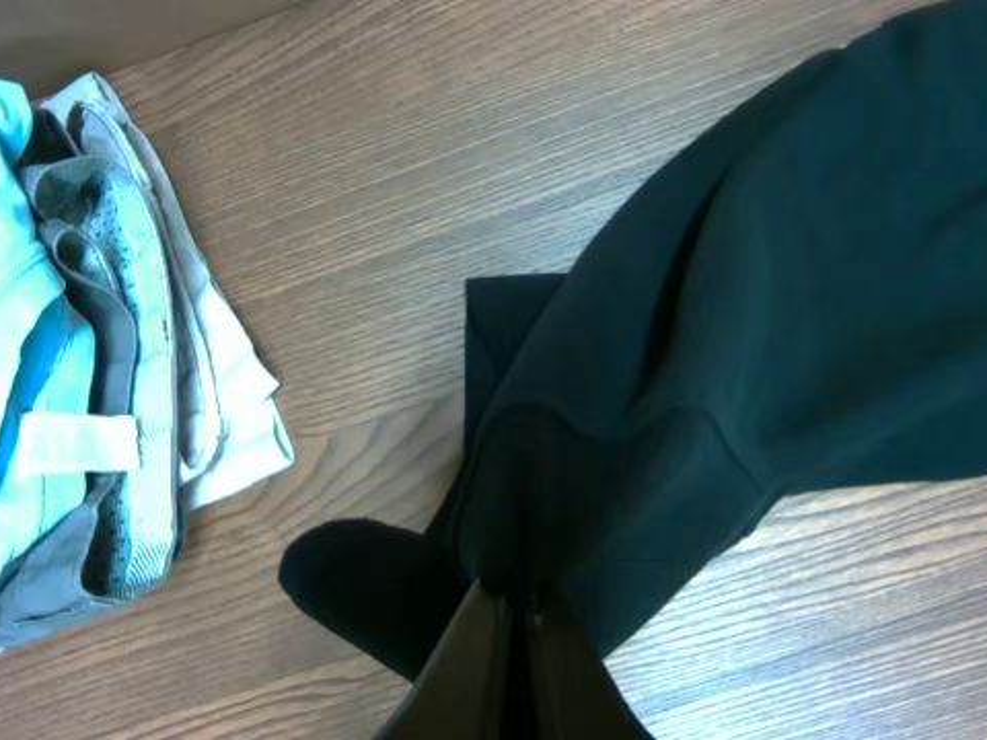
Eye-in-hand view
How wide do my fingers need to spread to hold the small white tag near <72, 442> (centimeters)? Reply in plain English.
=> A grasp on the small white tag near <72, 442> requires a jaw opening of about 2.5 cm.
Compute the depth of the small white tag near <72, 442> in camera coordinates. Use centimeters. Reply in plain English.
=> Seen from the camera, the small white tag near <72, 442> lies at a depth of 29.7 cm.
